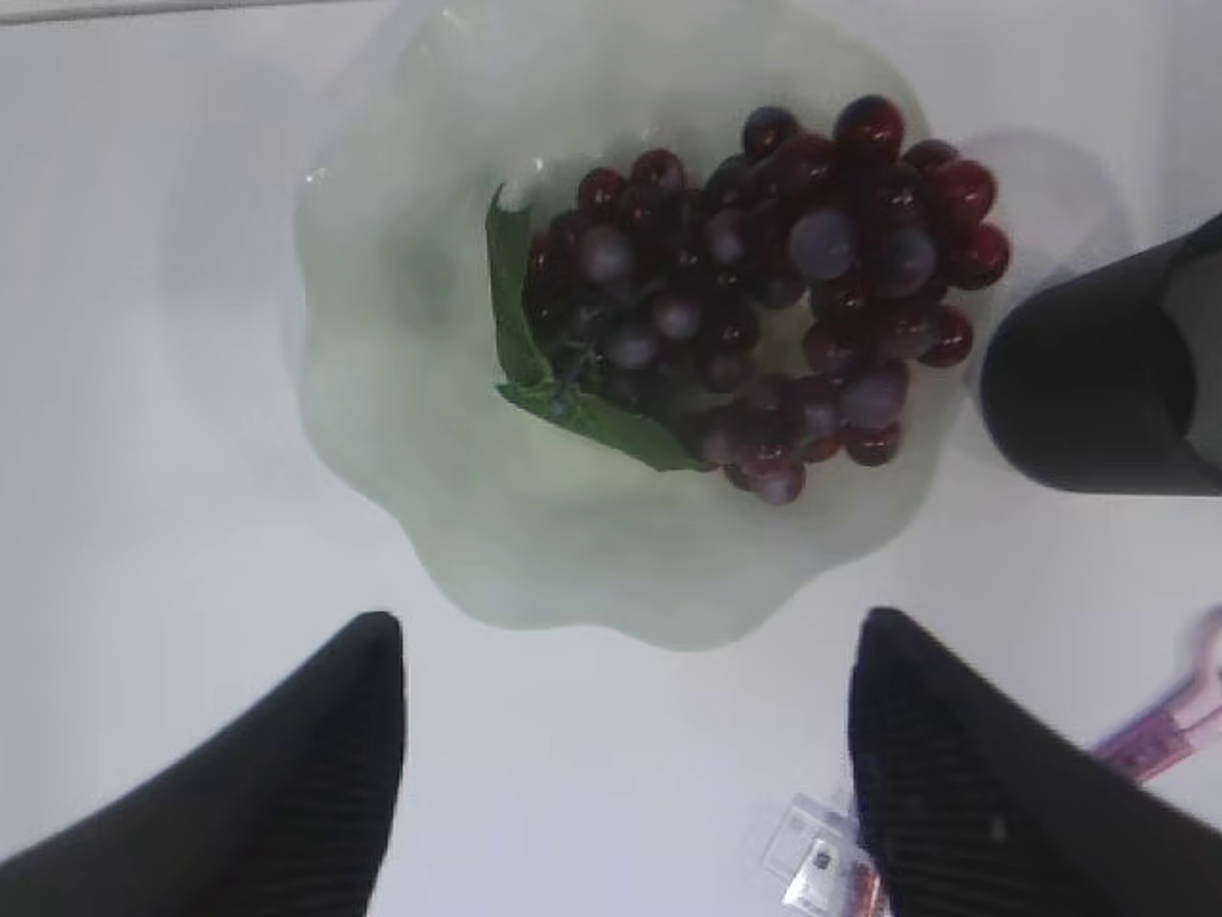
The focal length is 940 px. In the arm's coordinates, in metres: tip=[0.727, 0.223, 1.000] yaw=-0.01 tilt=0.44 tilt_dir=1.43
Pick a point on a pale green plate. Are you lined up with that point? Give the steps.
Pale green plate: at (442, 383)
Spot straight below the gripper: (585, 563)
Error right in the picture: about -0.051 m
Error up in the picture: about 0.060 m
Picture right, in the arm's axes = (cos(yaw), sin(yaw)) = (cos(-0.01), sin(-0.01)) = (1.000, -0.010)
Picture up, in the arm's axes = (-sin(yaw), cos(yaw)) = (0.010, 1.000)
Move = error right * picture right + error up * picture up = -0.051 * (1.000, -0.010) + 0.060 * (0.010, 1.000) = (-0.050, 0.061) m
Target = tip + move = (0.727, 0.223) + (-0.050, 0.061) = (0.677, 0.284) m
Length of the move = sqrt((-0.050)^2 + 0.061^2) = 0.079 m
Lined up (within 0.02 m)? 0.079 >= 0.02, so no
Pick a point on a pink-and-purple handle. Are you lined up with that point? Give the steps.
Pink-and-purple handle: at (1165, 726)
Spot straight below the gripper: (585, 563)
Error right in the picture: about 0.217 m
Error up in the picture: about -0.060 m
Picture right, in the arm's axes = (cos(yaw), sin(yaw)) = (cos(-0.01), sin(-0.01)) = (1.000, -0.010)
Picture up, in the arm's axes = (-sin(yaw), cos(yaw)) = (0.010, 1.000)
Move = error right * picture right + error up * picture up = 0.217 * (1.000, -0.010) + (-0.060) * (0.010, 1.000) = (0.216, -0.062) m
Target = tip + move = (0.727, 0.223) + (0.216, -0.062) = (0.943, 0.161) m
Length of the move = sqrt(0.216^2 + (-0.062)^2) = 0.225 m
Lined up (within 0.02 m)? 0.225 >= 0.02, so no
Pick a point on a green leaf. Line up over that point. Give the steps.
Green leaf: at (556, 373)
Spot straight below the gripper: (585, 563)
Error right in the picture: about -0.011 m
Error up in the picture: about 0.061 m
Picture right, in the arm's axes = (cos(yaw), sin(yaw)) = (cos(-0.01), sin(-0.01)) = (1.000, -0.010)
Picture up, in the arm's axes = (-sin(yaw), cos(yaw)) = (0.010, 1.000)
Move = error right * picture right + error up * picture up = -0.011 * (1.000, -0.010) + 0.061 * (0.010, 1.000) = (-0.010, 0.061) m
Target = tip + move = (0.727, 0.223) + (-0.010, 0.061) = (0.717, 0.284) m
Length of the move = sqrt((-0.010)^2 + 0.061^2) = 0.062 m
Lined up before the move (within 0.02 m)? 0.062 >= 0.02, so no
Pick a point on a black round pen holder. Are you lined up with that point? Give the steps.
Black round pen holder: at (1117, 373)
Spot straight below the gripper: (585, 563)
Error right in the picture: about 0.149 m
Error up in the picture: about 0.058 m
Picture right, in the arm's axes = (cos(yaw), sin(yaw)) = (cos(-0.01), sin(-0.01)) = (1.000, -0.010)
Picture up, in the arm's axes = (-sin(yaw), cos(yaw)) = (0.010, 1.000)
Move = error right * picture right + error up * picture up = 0.149 * (1.000, -0.010) + 0.058 * (0.010, 1.000) = (0.150, 0.057) m
Target = tip + move = (0.727, 0.223) + (0.150, 0.057) = (0.877, 0.280) m
Length of the move = sqrt(0.150^2 + 0.057^2) = 0.160 m
Lined up (within 0.02 m)? 0.160 >= 0.02, so no
